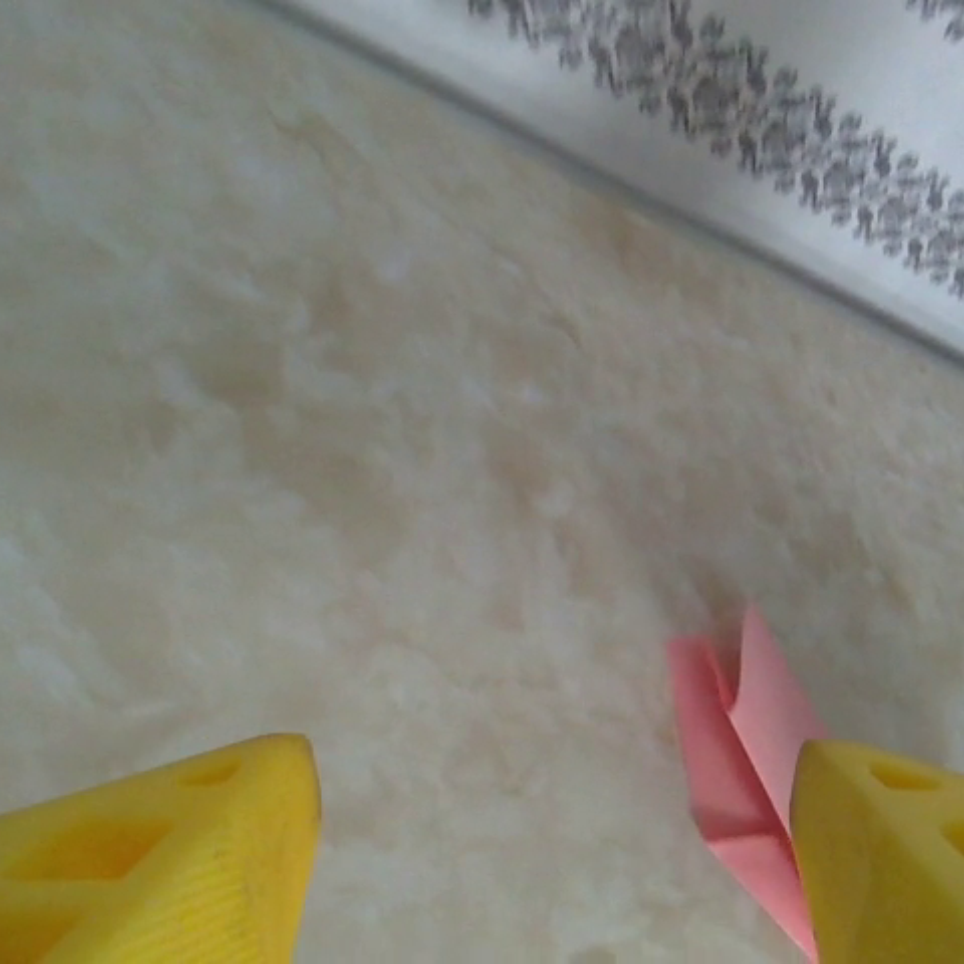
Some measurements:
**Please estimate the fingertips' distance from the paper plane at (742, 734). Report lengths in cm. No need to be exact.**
~32 cm

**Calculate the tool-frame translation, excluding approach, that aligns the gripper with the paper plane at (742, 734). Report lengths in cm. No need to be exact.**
right by 9 cm; down by 21 cm

